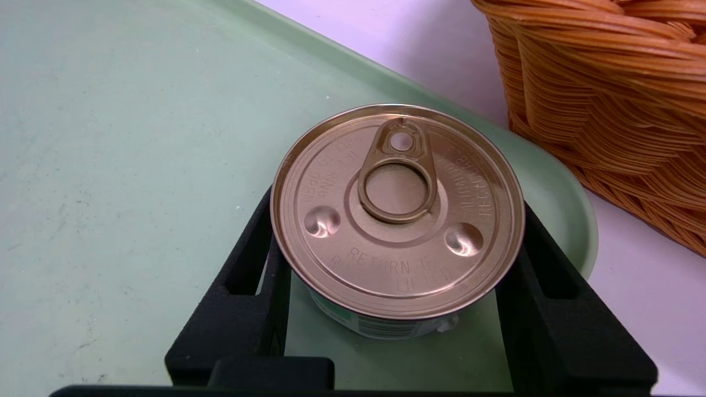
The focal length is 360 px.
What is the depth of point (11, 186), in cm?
14.9
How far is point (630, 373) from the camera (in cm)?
6.5
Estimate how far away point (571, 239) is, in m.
0.132
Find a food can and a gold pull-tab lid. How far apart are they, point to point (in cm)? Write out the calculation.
Food can: at (398, 204), depth ~ 9.4 cm
Gold pull-tab lid: at (400, 142), depth ~ 10.3 cm
Offset across the image ~ 1.8 cm
Depth offset = 10.3 - 9.4 = 0.9 cm
Straight-line distance = sqrt(offset across the image**2 + depth offset**2) = sqrt(1.8**2 + 0.9**2) = 2.0 cm
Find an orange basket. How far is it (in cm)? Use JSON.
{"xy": [602, 58], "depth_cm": 6.2}
